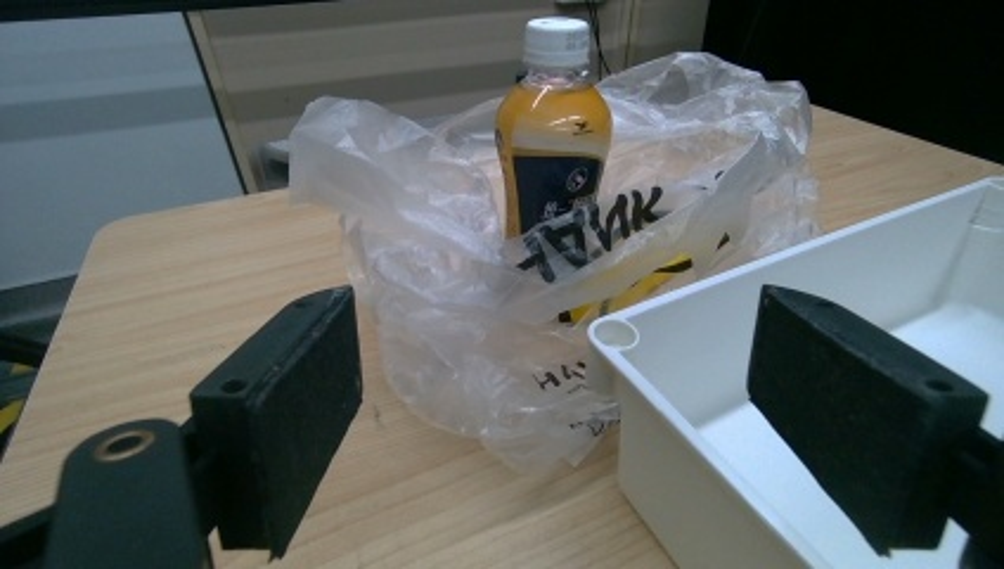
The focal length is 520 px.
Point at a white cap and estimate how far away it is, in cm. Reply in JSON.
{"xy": [555, 41], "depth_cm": 23.0}
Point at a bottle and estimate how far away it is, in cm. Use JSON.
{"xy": [552, 119], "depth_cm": 24.0}
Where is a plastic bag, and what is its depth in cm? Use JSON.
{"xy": [706, 202], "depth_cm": 22.2}
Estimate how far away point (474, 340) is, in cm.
23.2
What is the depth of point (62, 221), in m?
1.22
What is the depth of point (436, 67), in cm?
141.0
